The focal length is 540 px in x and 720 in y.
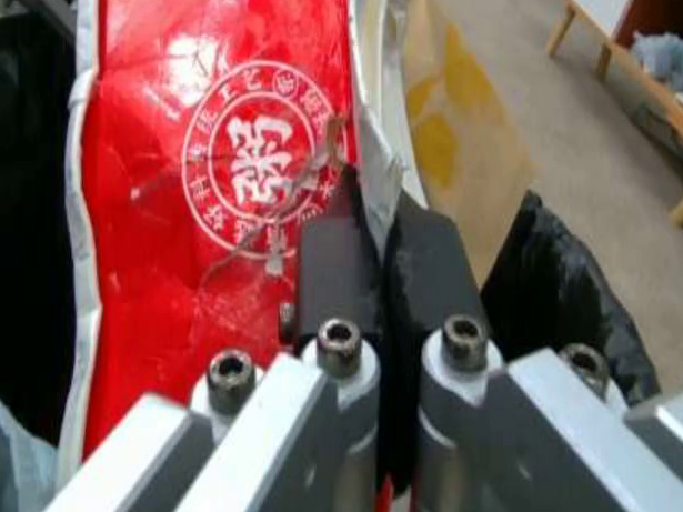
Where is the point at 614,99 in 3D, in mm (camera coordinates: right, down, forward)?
(886, -384, 1769)

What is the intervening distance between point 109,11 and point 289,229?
0.07 metres

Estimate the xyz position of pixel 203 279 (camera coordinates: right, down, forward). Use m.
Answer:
(-0.033, 0.004, 0.127)

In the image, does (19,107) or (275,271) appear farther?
(19,107)

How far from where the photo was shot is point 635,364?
6.70 inches

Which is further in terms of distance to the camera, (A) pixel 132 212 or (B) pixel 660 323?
(B) pixel 660 323

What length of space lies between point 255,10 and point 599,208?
1.25 meters

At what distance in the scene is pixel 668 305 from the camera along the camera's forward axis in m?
1.05

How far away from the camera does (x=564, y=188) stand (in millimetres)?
1241

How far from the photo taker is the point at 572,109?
1.59m

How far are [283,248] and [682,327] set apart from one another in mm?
1107

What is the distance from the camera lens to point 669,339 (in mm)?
985

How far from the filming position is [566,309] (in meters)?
0.19

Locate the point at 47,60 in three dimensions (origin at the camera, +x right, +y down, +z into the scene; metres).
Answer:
(-0.123, -0.061, 0.215)

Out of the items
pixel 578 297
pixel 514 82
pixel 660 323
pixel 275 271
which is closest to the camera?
pixel 275 271

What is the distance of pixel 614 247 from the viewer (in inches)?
44.92

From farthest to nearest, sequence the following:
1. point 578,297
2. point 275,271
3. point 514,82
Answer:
point 514,82 > point 578,297 > point 275,271

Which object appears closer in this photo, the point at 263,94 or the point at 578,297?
the point at 263,94

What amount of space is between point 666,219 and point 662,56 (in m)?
0.33

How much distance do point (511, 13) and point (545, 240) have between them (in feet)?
6.87

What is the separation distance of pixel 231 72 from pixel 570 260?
5.08 inches

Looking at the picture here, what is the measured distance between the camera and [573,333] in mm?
189

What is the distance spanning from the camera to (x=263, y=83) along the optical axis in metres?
0.13
